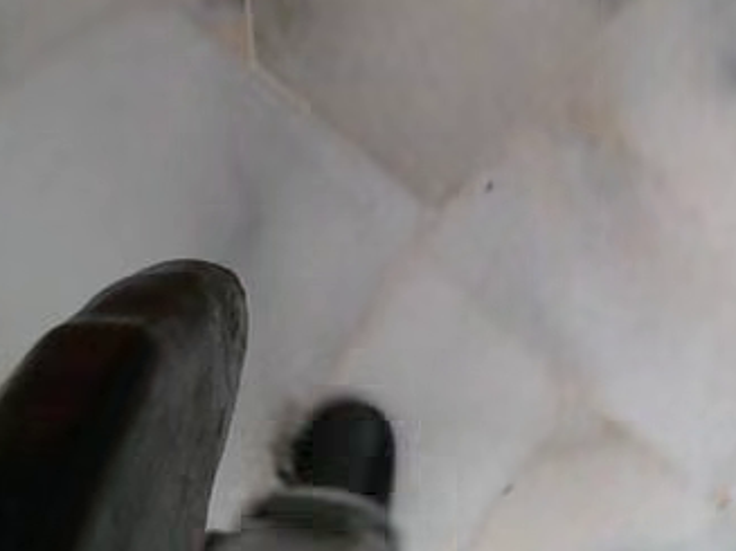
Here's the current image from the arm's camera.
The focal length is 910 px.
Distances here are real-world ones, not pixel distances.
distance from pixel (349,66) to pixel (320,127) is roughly 0.049 metres
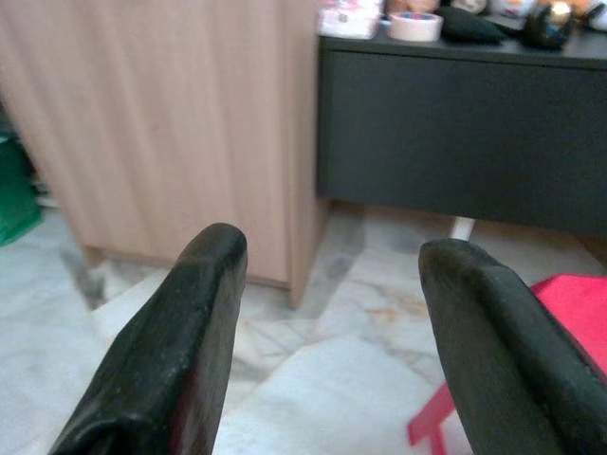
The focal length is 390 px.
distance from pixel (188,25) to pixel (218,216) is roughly 0.362 metres
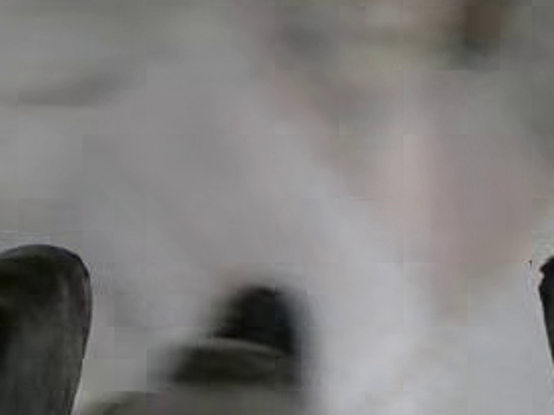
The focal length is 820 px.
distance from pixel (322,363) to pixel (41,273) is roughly 0.565 metres
